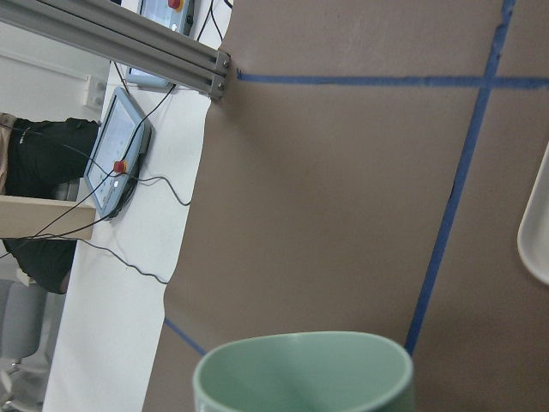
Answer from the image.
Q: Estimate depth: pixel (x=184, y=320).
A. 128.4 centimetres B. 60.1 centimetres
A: B.
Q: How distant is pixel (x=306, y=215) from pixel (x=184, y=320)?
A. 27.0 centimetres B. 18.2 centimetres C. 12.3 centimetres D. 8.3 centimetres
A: A.
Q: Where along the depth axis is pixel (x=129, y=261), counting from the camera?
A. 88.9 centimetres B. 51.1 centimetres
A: A.
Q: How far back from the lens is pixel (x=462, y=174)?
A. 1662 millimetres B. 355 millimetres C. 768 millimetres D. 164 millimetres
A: B.
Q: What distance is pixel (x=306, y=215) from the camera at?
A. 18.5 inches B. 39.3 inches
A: A.
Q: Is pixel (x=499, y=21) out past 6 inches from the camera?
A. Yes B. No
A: A.
